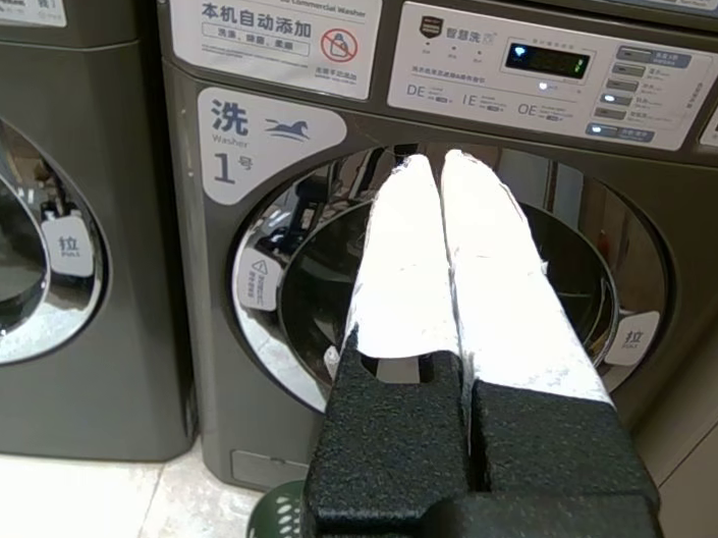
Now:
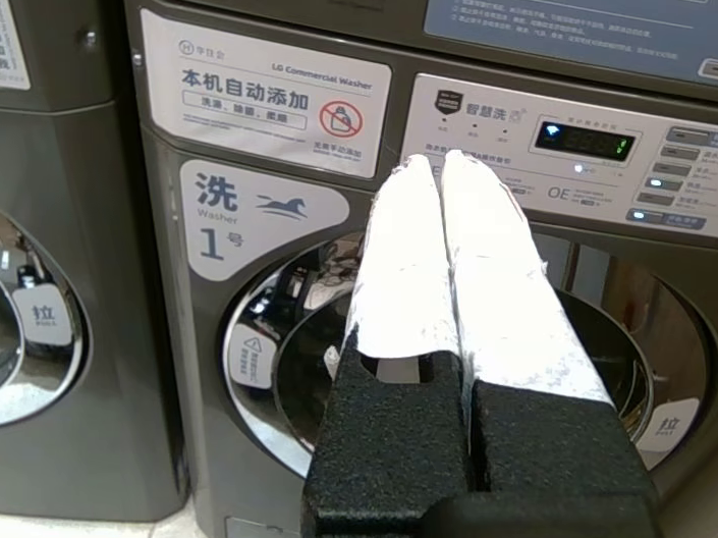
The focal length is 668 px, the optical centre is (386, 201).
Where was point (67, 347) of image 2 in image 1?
[89, 278]
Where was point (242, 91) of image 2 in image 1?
[254, 21]
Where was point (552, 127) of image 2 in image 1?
[519, 48]
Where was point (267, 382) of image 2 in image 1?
[272, 304]
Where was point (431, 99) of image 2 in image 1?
[416, 24]
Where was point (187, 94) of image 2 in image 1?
[206, 25]
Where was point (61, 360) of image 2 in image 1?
[83, 290]
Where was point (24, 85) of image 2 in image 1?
[61, 22]
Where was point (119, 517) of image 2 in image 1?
[130, 456]
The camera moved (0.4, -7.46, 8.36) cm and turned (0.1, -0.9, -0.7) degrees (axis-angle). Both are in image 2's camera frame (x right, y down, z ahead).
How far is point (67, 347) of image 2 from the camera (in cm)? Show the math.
Same point in image 1: (89, 278)
Lens distortion: small
Without the rotation = (89, 278) rotated by (-0.1, 0.9, 0.7) degrees = (101, 275)
Disparity in y = 275 - 347 = -72 px
Pixels from centre = 275 - 201 = 74 px
Depth = (focal length × move down - pixels from centre × move ahead) / disparity = (668 × (-7.46) - 74 × 8.36) / (-72) = (-4983.28 - 618.64) / (-72) = -5601.92 / (-72) = 77.8 cm
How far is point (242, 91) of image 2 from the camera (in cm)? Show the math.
Same point in image 1: (254, 21)
Lens distortion: small
Without the rotation = (254, 21) rotated by (-0.1, 0.9, 0.7) degrees = (267, 21)
Disparity in y = 21 - 91 = -70 px
Pixels from centre = 21 - 201 = -180 px
Depth = (focal length × move down - pixels from centre × move ahead) / disparity = (668 × (-7.46) - (-180) × 8.36) / (-70) = (-4983.28 - (-1504.8)) / (-70) = -3478.48 / (-70) = 49.7 cm
